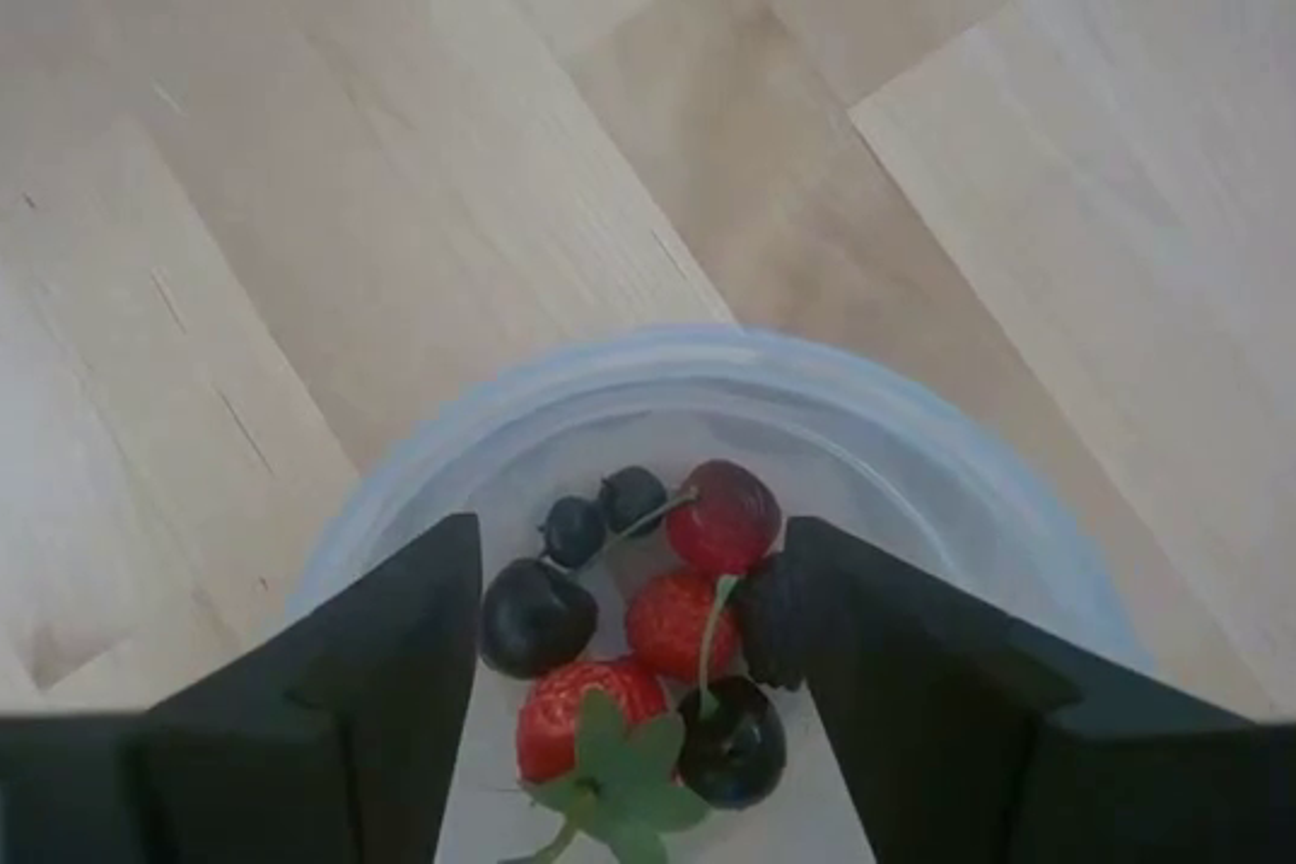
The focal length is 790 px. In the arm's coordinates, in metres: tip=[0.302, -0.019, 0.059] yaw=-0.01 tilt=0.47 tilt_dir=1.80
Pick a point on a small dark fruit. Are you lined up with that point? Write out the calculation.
Small dark fruit: pixel (570, 527)
Where the gripper would land: (654, 540)
Offset right in the image ≈ -0.017 m
Offset up in the image ≈ 0.003 m
Image right, in the arm's axes = (cos(yaw), sin(yaw)) = (cos(-0.01), sin(-0.01)) = (1.000, -0.010)
Image up, in the arm's axes = (-sin(yaw), cos(yaw)) = (0.010, 1.000)
Move = offset right · image right + offset up · image up = -0.017 · (1.000, -0.010) + 0.003 · (0.010, 1.000) = (-0.017, 0.003) m
Target = tip + move = (0.302, -0.019) + (-0.017, 0.003) = (0.285, -0.016) m
Length of the move = √((-0.017)² + 0.003²) = 0.017 m
Lined up (within 0.02 m)? 0.017 < 0.02, so yes
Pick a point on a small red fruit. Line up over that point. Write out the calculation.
Small red fruit: pixel (667, 609)
Where the gripper would land: (654, 540)
Offset right in the image ≈ 0.002 m
Offset up in the image ≈ -0.013 m
Image right, in the arm's axes = (cos(yaw), sin(yaw)) = (cos(-0.01), sin(-0.01)) = (1.000, -0.010)
Image up, in the arm's axes = (-sin(yaw), cos(yaw)) = (0.010, 1.000)
Move = offset right · image right + offset up · image up = 0.002 · (1.000, -0.010) + (-0.013) · (0.010, 1.000) = (0.002, -0.013) m
Target = tip + move = (0.302, -0.019) + (0.002, -0.013) = (0.304, -0.032) m
Length of the move = √(0.002² + (-0.013)²) = 0.013 m
Lined up before moving (within 0.02 m)? 0.013 < 0.02, so yes
